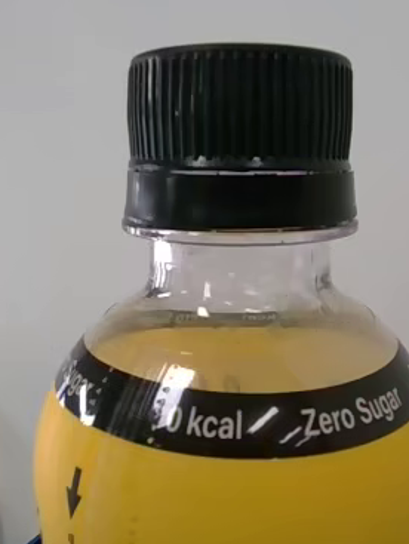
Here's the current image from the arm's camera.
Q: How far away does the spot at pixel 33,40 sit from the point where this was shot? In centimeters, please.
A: 50.9 centimeters
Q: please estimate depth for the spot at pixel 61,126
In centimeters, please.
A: 51.7 centimeters
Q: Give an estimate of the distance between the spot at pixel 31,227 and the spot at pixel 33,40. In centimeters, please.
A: 16.2 centimeters
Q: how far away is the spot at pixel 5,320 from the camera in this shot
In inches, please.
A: 25.0 inches
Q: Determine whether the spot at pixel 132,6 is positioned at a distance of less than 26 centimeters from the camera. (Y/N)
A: N
